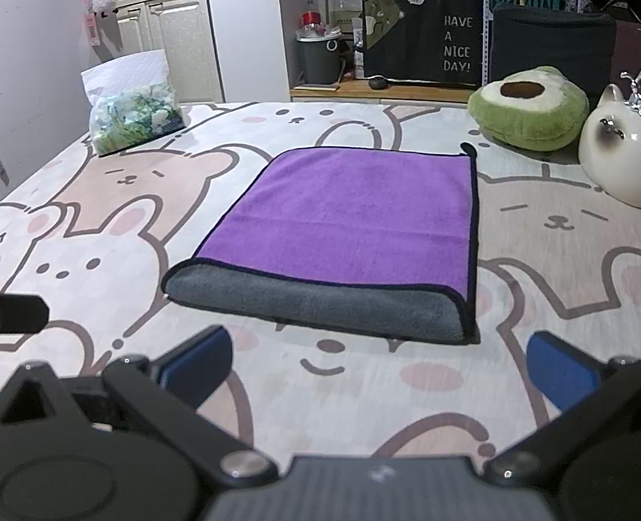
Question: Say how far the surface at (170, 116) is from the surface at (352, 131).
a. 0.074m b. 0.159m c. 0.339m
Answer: c. 0.339m

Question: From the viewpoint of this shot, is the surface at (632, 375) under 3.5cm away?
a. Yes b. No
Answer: b. No

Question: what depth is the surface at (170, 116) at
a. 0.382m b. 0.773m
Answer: b. 0.773m

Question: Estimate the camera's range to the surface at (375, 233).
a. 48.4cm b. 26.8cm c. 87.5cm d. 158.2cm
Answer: a. 48.4cm

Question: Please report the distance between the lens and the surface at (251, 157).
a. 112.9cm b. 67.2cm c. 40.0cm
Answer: b. 67.2cm

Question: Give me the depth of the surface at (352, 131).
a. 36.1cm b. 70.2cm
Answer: b. 70.2cm

